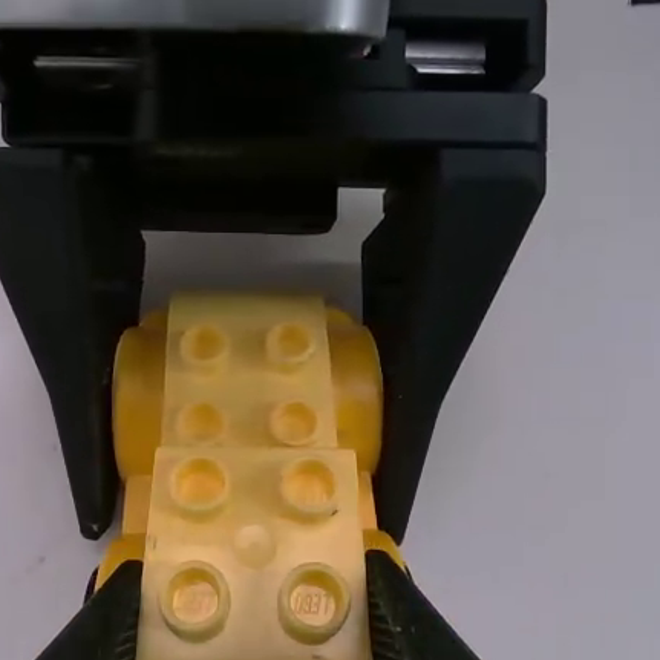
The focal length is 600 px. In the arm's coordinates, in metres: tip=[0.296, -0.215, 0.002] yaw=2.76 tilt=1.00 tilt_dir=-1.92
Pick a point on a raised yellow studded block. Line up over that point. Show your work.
Raised yellow studded block: at (254, 529)
Going straight down, the gripper lands at: (253, 590)
Gap right in the image ≈ 0.001 m
Gap up in the image ≈ 0.007 m
Image right, in the arm's axes = (cos(yaw), sin(yaw)) = (cos(2.76), sin(2.76)) = (-0.928, 0.372)
Image up, in the arm's axes = (-sin(yaw), cos(yaw)) = (-0.372, -0.928)
Move = gap right × image right + gap up × image up = 0.001 × (-0.928, 0.372) + 0.007 × (-0.372, -0.928) = (-0.004, -0.006) m
Target = tip + move = (0.296, -0.215) + (-0.004, -0.006) = (0.292, -0.221) m
Distance to move = √((-0.004)² + (-0.006)²) = 0.007 m
Lined up already (within 0.02 m)? 0.007 < 0.02, so yes
